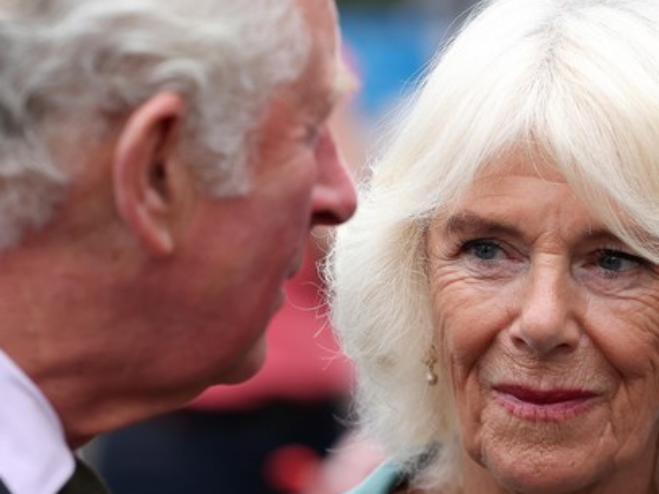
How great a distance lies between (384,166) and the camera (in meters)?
6.73

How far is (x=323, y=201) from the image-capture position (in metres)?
4.93

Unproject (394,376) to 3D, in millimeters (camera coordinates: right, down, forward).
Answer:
(100, 201, 6862)

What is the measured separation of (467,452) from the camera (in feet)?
21.5

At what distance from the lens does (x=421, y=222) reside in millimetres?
6636

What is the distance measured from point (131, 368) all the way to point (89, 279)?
0.18 meters

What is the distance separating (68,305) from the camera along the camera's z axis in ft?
14.7

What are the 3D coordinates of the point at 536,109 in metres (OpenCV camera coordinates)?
(0.30, -0.20, 6.30)

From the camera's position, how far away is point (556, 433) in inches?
250

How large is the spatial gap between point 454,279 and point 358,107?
1510cm

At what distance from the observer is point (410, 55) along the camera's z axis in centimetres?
3203

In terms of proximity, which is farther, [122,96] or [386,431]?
[386,431]

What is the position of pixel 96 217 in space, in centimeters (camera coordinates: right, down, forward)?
(-23, -3, 441)

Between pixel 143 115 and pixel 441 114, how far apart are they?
86.5 inches

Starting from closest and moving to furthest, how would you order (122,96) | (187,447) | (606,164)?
(122,96), (606,164), (187,447)

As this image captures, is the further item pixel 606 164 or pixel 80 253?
pixel 606 164

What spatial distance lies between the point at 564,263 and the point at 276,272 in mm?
1638

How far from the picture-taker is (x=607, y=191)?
6.20 meters

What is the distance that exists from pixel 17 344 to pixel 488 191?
6.53 ft

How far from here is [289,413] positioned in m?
12.7

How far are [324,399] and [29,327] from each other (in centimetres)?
838

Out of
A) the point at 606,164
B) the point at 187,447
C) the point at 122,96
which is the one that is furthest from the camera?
the point at 187,447

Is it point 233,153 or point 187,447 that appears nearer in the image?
point 233,153
